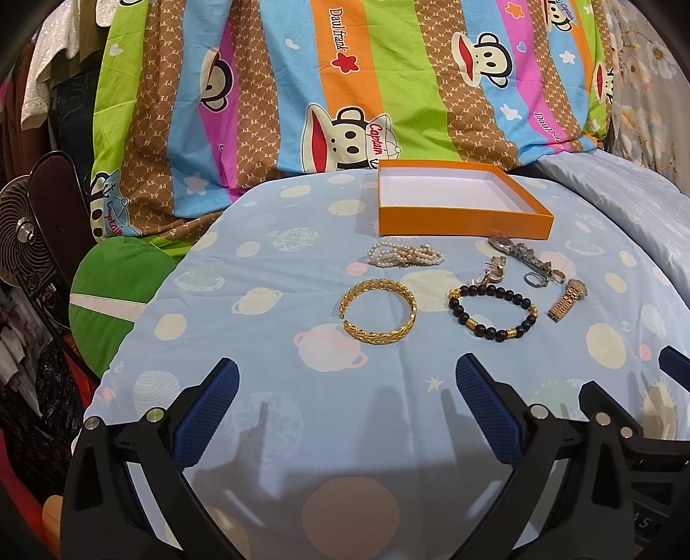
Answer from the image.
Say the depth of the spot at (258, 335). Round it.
About 19 centimeters.
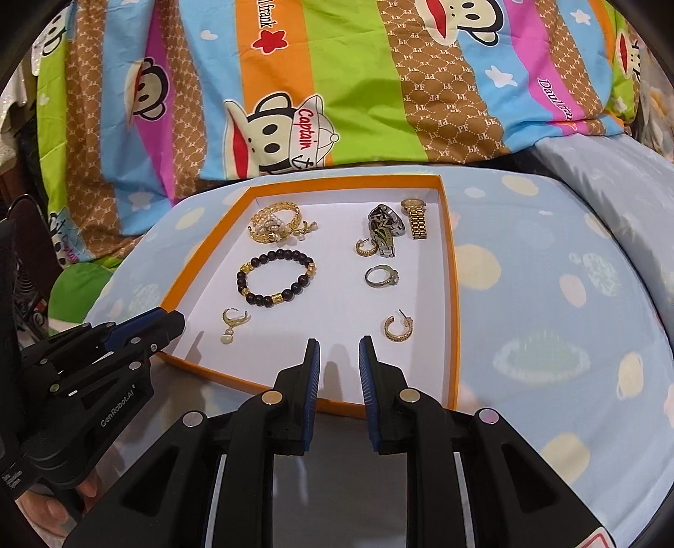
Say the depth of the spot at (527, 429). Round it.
About 10 centimeters.
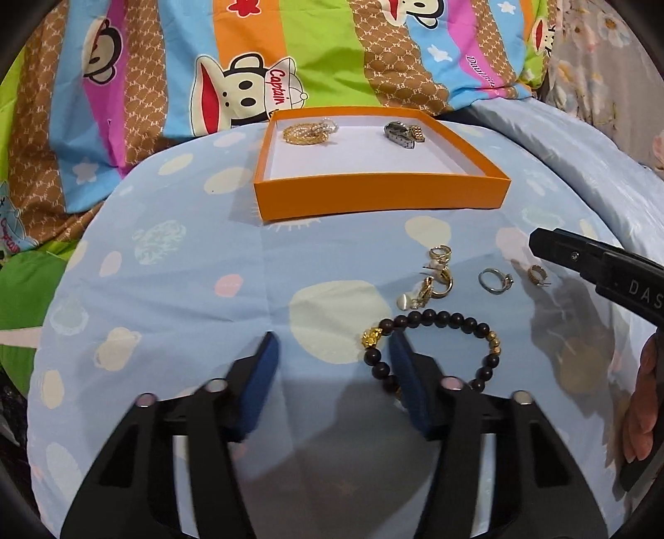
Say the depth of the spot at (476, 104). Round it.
About 38 centimeters.
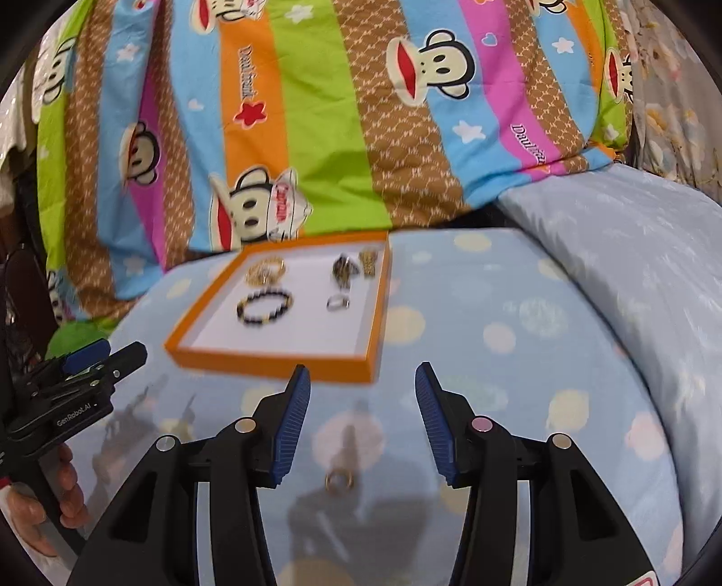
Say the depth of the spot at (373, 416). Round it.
About 18 centimeters.
